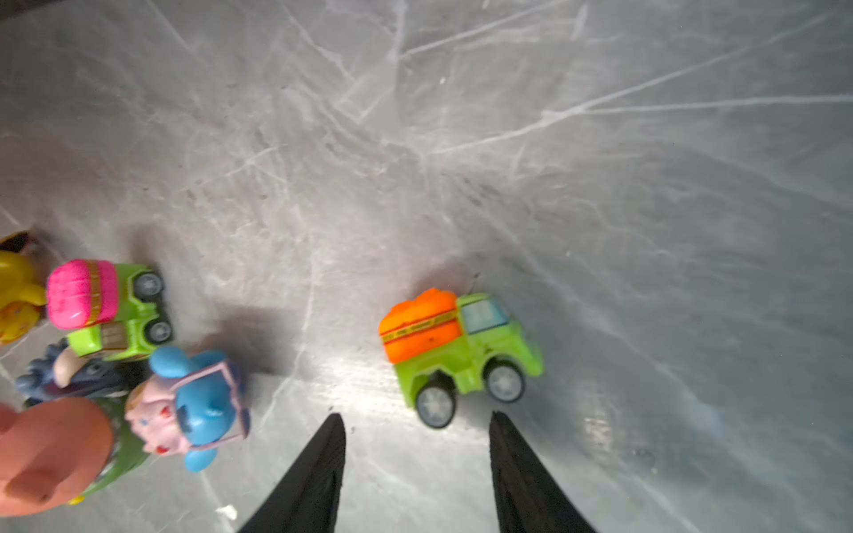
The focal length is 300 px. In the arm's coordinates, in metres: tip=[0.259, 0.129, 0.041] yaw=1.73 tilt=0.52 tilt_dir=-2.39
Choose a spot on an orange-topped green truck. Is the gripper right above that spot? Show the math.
Orange-topped green truck: at (457, 347)
Spot straight below the gripper: (435, 386)
Offset right in the image: about 0.013 m
Offset up in the image: about 0.024 m
Image right, in the arm's axes = (cos(yaw), sin(yaw)) = (cos(1.73), sin(1.73)) = (-0.159, 0.987)
Image up, in the arm's axes = (-sin(yaw), cos(yaw)) = (-0.987, -0.159)
Move = offset right * image right + offset up * image up = 0.013 * (-0.159, 0.987) + 0.024 * (-0.987, -0.159) = (-0.026, 0.009) m
New position = tip + move = (0.259, 0.129) + (-0.026, 0.009) = (0.233, 0.138) m
Length of the move = sqrt((-0.026)^2 + 0.009^2) = 0.028 m
Lined up (within 0.02 m)? 0.028 >= 0.02, so no
